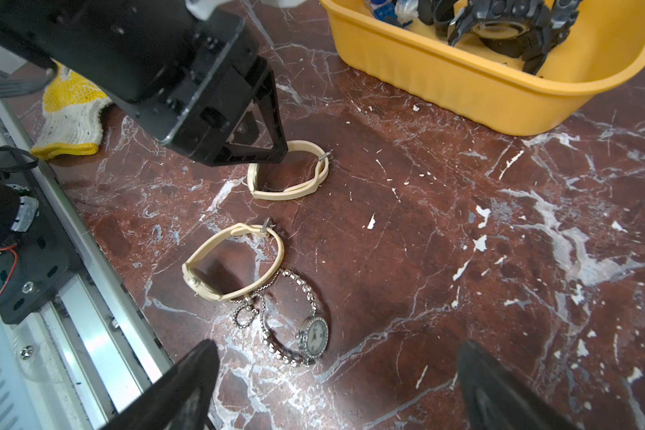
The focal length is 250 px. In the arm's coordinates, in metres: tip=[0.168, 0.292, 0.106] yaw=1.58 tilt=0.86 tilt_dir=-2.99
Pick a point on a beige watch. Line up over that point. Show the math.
Beige watch: pixel (203, 288)
Where the gripper would land: (358, 335)
Error right in the image: about -0.110 m
Error up in the image: about 0.028 m
Image right, in the arm's axes = (cos(yaw), sin(yaw)) = (cos(1.58), sin(1.58)) = (-0.009, 1.000)
Image up, in the arm's axes = (-sin(yaw), cos(yaw)) = (-1.000, -0.009)
Move = error right * image right + error up * image up = -0.110 * (-0.009, 1.000) + 0.028 * (-1.000, -0.009) = (-0.027, -0.110) m
New position = tip + move = (0.168, 0.292) + (-0.027, -0.110) = (0.141, 0.182) m
Length of the move = sqrt((-0.027)^2 + (-0.110)^2) = 0.113 m
Lined up to begin with (within 0.02 m)? 0.113 >= 0.02, so no
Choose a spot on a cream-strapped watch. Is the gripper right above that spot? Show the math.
Cream-strapped watch: pixel (307, 187)
Where the gripper would land: (358, 335)
Error right in the image: about -0.040 m
Error up in the image: about 0.107 m
Image right, in the arm's axes = (cos(yaw), sin(yaw)) = (cos(1.58), sin(1.58)) = (-0.009, 1.000)
Image up, in the arm's axes = (-sin(yaw), cos(yaw)) = (-1.000, -0.009)
Move = error right * image right + error up * image up = -0.040 * (-0.009, 1.000) + 0.107 * (-1.000, -0.009) = (-0.107, -0.041) m
New position = tip + move = (0.168, 0.292) + (-0.107, -0.041) = (0.061, 0.251) m
Length of the move = sqrt((-0.107)^2 + (-0.041)^2) = 0.115 m
Lined up (within 0.02 m)? 0.115 >= 0.02, so no
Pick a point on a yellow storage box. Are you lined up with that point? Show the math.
Yellow storage box: pixel (474, 81)
Where the gripper would land: (358, 335)
Error right in the image: about 0.092 m
Error up in the image: about 0.159 m
Image right, in the arm's axes = (cos(yaw), sin(yaw)) = (cos(1.58), sin(1.58)) = (-0.009, 1.000)
Image up, in the arm's axes = (-sin(yaw), cos(yaw)) = (-1.000, -0.009)
Move = error right * image right + error up * image up = 0.092 * (-0.009, 1.000) + 0.159 * (-1.000, -0.009) = (-0.160, 0.091) m
New position = tip + move = (0.168, 0.292) + (-0.160, 0.091) = (0.008, 0.383) m
Length of the move = sqrt((-0.160)^2 + 0.091^2) = 0.184 m
Lined up (within 0.02 m)? 0.184 >= 0.02, so no
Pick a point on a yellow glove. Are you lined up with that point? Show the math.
Yellow glove: pixel (76, 101)
Where the gripper would land: (358, 335)
Error right in the image: about -0.321 m
Error up in the image: about 0.224 m
Image right, in the arm's axes = (cos(yaw), sin(yaw)) = (cos(1.58), sin(1.58)) = (-0.009, 1.000)
Image up, in the arm's axes = (-sin(yaw), cos(yaw)) = (-1.000, -0.009)
Move = error right * image right + error up * image up = -0.321 * (-0.009, 1.000) + 0.224 * (-1.000, -0.009) = (-0.221, -0.323) m
New position = tip + move = (0.168, 0.292) + (-0.221, -0.323) = (-0.053, -0.031) m
Length of the move = sqrt((-0.221)^2 + (-0.323)^2) = 0.391 m
Lined up (within 0.02 m)? 0.391 >= 0.02, so no
